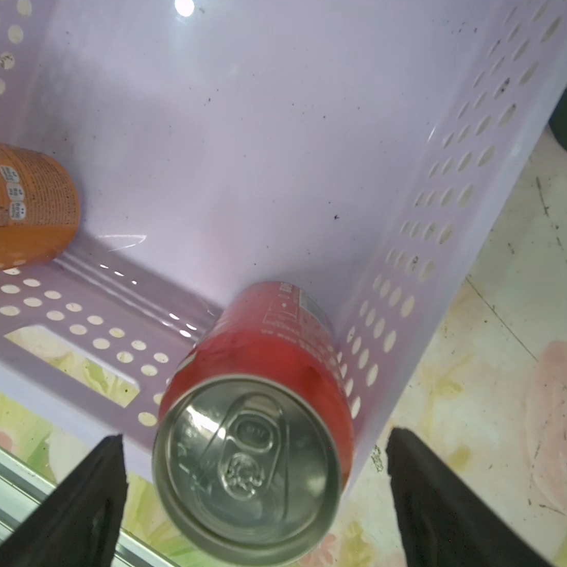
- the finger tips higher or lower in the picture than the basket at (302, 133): Lower
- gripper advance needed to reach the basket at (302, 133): 14.5 cm
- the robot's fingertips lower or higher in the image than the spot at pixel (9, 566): Higher
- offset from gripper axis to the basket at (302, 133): Right 2.6 cm, up 5.7 cm
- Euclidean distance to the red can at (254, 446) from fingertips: 0.4 cm
